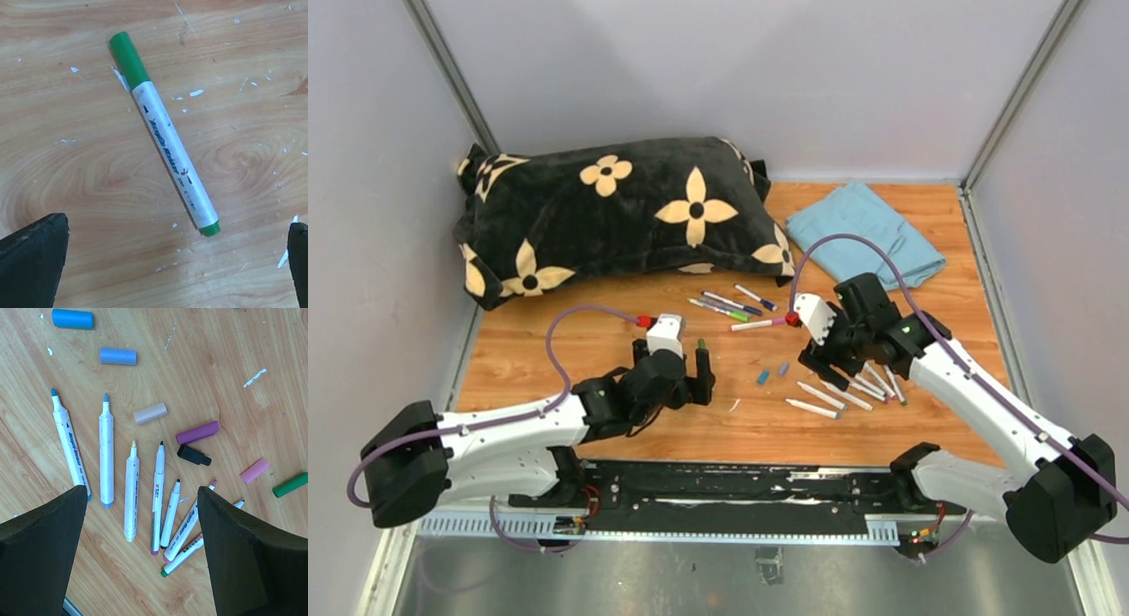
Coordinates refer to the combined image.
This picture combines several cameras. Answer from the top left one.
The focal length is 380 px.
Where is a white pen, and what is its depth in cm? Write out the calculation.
Pixel: (171, 145)
Edges: (116, 35), (213, 234)
Size in the image = sqrt((213 - 116)^2 + (234 - 35)^2) = 221 px
True size ≈ 12.2 cm
Depth = focal length * true size / size in the image = 380 * 12.2 / 221 = 21.0 cm
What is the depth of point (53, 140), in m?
0.203
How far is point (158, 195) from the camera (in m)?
0.215
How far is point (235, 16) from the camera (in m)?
0.234
